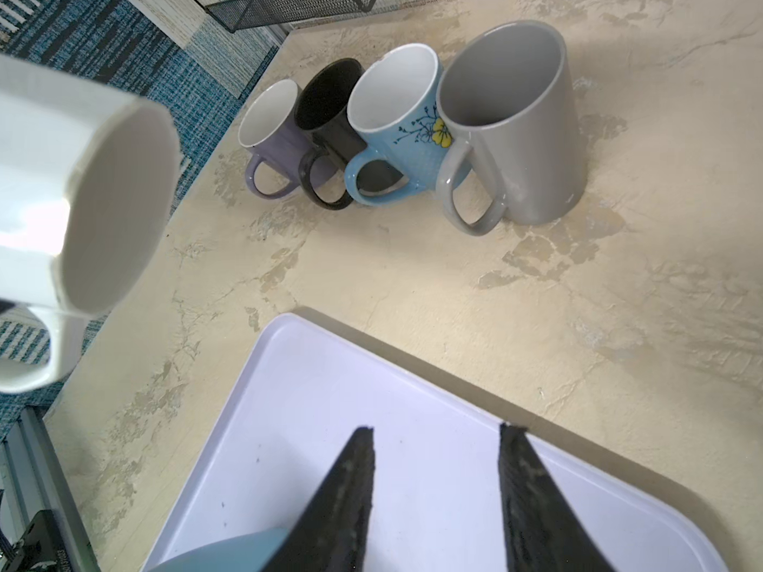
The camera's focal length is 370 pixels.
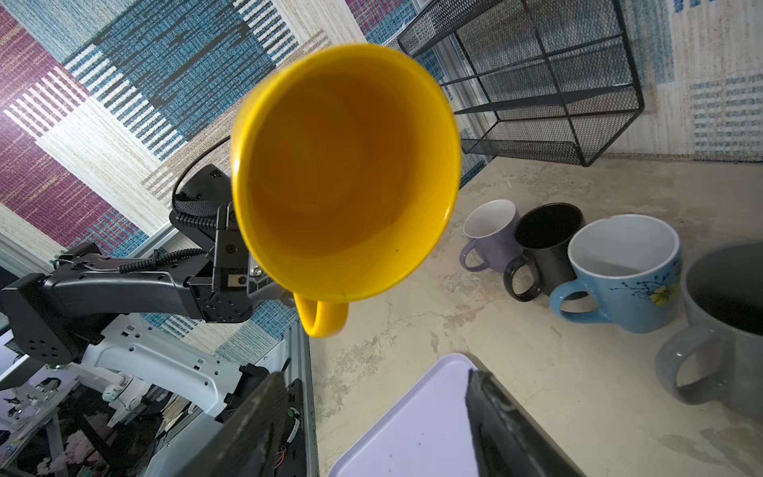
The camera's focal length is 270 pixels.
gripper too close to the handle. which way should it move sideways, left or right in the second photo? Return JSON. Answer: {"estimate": "left"}
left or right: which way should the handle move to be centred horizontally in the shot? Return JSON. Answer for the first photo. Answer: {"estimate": "right"}
